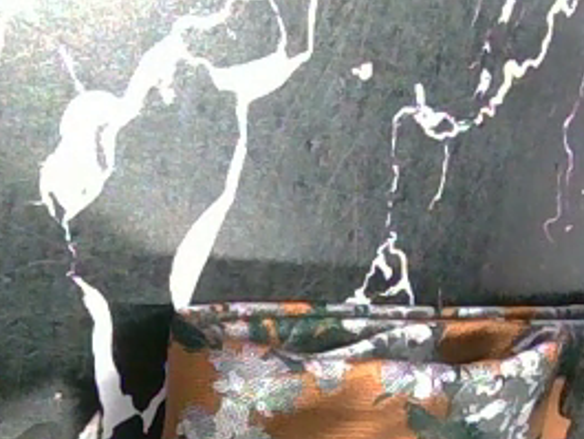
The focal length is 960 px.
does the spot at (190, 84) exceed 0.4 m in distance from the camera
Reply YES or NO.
NO

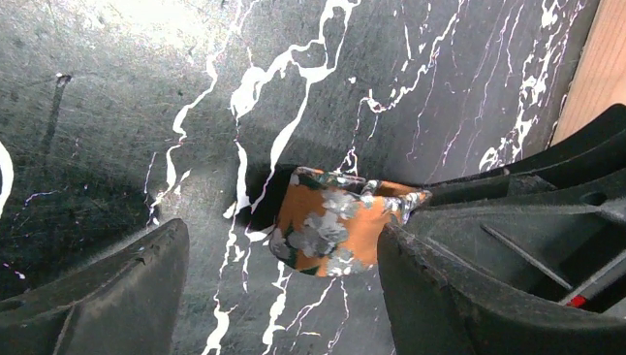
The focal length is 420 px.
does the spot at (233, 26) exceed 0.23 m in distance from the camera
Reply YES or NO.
NO

